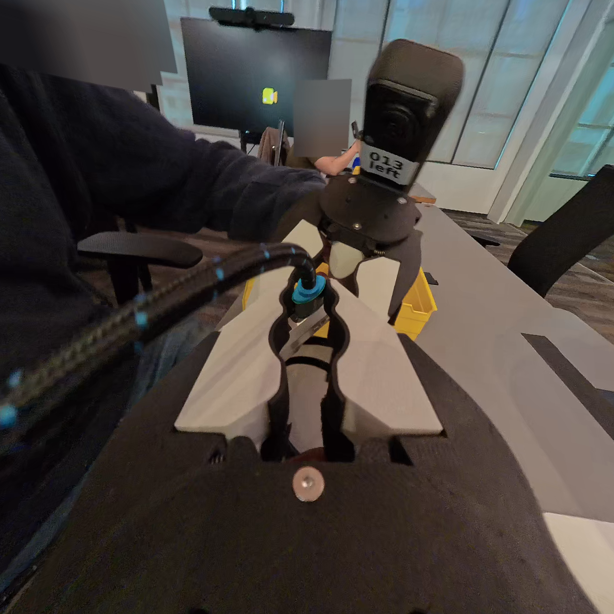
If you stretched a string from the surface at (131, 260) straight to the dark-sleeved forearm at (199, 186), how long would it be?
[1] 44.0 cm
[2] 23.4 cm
2
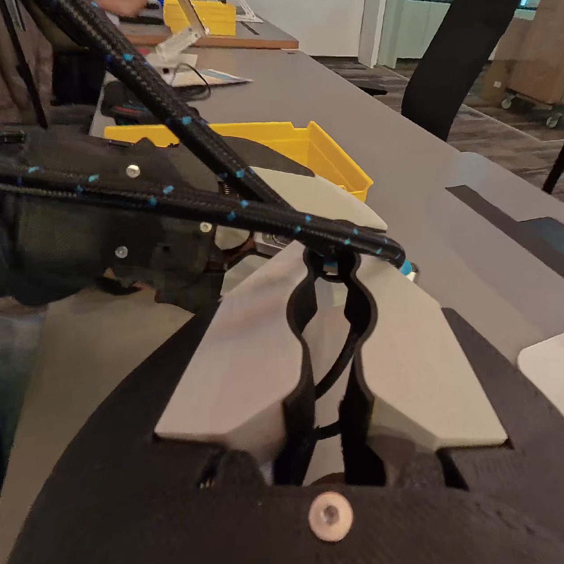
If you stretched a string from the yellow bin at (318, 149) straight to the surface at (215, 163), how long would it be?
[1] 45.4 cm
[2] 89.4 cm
1
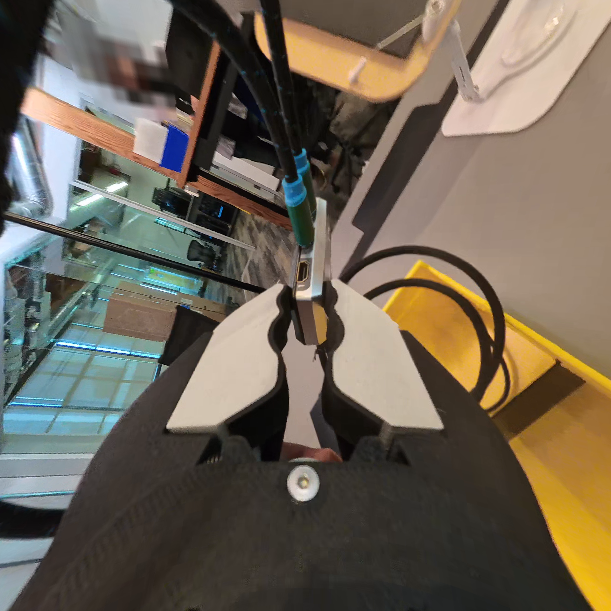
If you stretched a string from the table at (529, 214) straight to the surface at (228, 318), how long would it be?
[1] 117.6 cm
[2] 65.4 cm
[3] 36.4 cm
3
